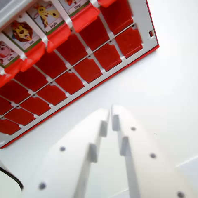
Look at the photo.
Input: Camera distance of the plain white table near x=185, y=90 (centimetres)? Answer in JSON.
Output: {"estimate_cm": 19.5}
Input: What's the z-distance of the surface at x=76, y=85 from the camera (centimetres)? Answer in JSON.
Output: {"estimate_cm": 19.9}
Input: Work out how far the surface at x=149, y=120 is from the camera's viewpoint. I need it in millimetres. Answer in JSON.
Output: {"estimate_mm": 205}
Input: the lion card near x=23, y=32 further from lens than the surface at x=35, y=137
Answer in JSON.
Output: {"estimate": false}
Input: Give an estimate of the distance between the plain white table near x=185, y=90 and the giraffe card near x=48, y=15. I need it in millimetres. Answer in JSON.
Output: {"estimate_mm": 188}
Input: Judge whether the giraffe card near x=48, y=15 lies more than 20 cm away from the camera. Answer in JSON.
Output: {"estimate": false}
